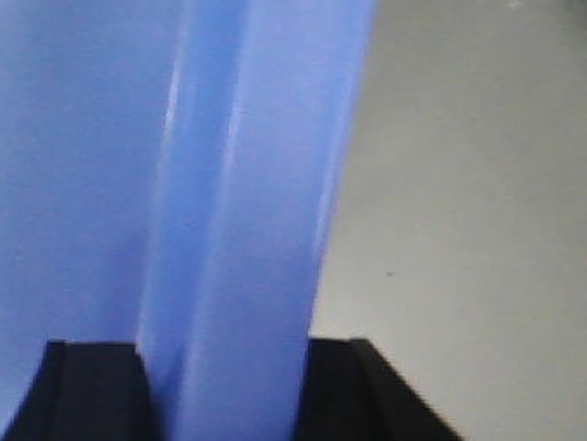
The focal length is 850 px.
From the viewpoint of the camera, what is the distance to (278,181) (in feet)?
0.33

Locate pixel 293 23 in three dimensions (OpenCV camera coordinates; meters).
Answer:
(0.000, -0.023, 0.099)

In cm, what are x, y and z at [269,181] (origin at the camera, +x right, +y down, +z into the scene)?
(-0.3, -0.5, 10.1)

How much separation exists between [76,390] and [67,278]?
7.9cm

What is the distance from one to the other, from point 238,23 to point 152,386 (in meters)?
0.05

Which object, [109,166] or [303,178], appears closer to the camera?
[303,178]

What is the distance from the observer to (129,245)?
17.6cm

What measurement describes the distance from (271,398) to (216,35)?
0.242 ft

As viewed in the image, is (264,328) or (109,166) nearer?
(264,328)

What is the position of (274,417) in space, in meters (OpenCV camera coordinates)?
(-0.002, 0.022, 0.096)

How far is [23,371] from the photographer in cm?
18.0

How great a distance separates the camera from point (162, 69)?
0.18 m

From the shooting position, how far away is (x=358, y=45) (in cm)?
10.2

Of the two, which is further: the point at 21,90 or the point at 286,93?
the point at 21,90

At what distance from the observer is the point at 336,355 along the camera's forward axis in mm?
106

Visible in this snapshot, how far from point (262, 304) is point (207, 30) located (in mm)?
85

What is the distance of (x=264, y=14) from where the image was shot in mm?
98

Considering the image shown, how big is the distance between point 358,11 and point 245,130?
2.0cm

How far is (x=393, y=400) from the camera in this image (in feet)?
0.32

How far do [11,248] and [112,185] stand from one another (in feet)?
0.08

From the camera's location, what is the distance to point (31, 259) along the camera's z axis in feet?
0.56
